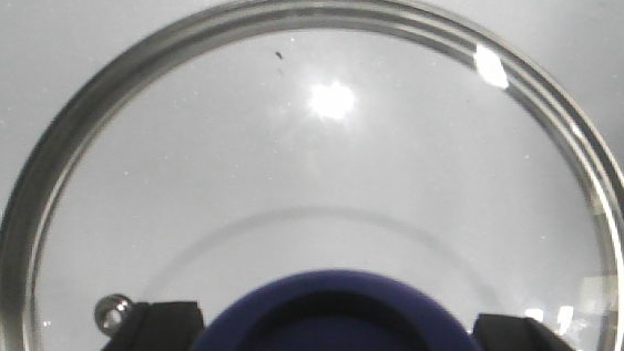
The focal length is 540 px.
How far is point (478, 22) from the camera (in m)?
0.223
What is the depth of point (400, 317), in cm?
9.0
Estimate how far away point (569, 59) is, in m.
0.228
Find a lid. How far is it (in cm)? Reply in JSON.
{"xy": [289, 133], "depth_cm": 22.2}
